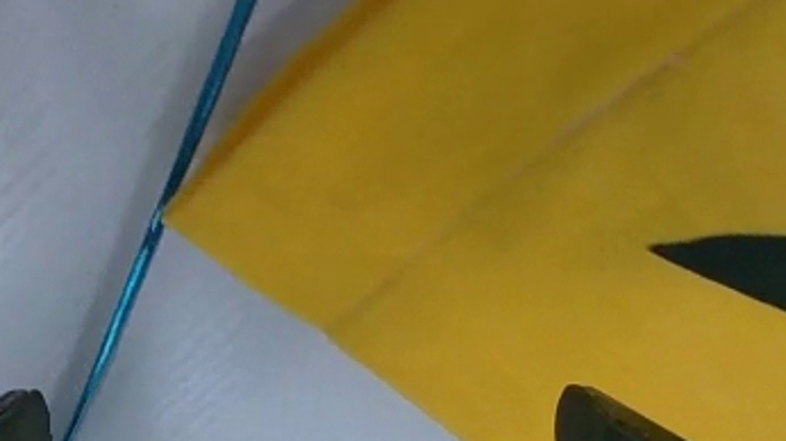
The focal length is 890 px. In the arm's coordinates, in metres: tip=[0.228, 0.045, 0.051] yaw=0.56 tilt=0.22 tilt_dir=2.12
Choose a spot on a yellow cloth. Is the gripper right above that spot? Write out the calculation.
Yellow cloth: pixel (714, 17)
Spot straight below the gripper: (300, 307)
Gap right in the image ≈ 0.064 m
Gap up in the image ≈ 0.055 m
Image right, in the arm's axes = (cos(yaw), sin(yaw)) = (cos(0.56), sin(0.56)) = (0.847, 0.531)
Image up, in the arm's axes = (-sin(yaw), cos(yaw)) = (-0.531, 0.847)
Move = gap right × image right + gap up × image up = 0.064 × (0.847, 0.531) + 0.055 × (-0.531, 0.847) = (0.025, 0.081) m
Goal = tip + move = (0.228, 0.045) + (0.025, 0.081) = (0.253, 0.126) m
Length of the move = √(0.025² + 0.081²) = 0.085 m
Lined up (within 0.02 m)? 0.085 ≥ 0.02, so no
